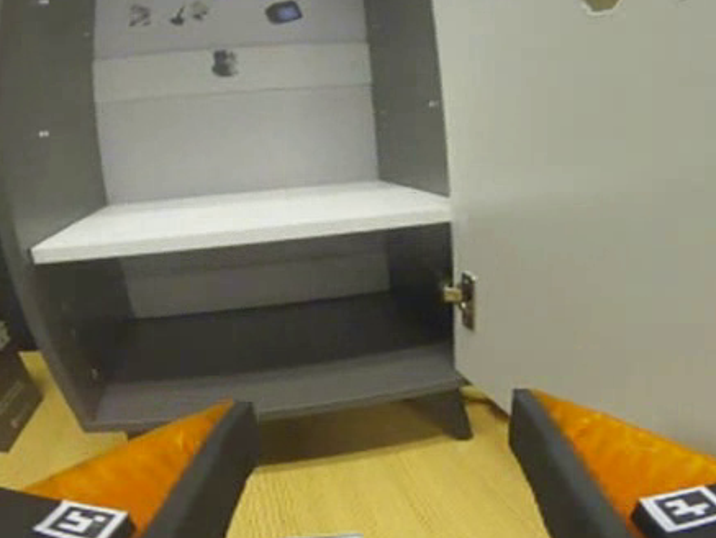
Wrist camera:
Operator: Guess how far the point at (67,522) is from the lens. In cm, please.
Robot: 7.5
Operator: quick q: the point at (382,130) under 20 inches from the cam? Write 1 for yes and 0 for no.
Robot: 0
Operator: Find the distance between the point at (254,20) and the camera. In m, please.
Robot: 0.659
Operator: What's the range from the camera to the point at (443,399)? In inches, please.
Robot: 22.3
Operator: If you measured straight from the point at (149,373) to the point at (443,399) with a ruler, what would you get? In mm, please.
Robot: 329
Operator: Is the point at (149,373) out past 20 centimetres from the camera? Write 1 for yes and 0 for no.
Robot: 1
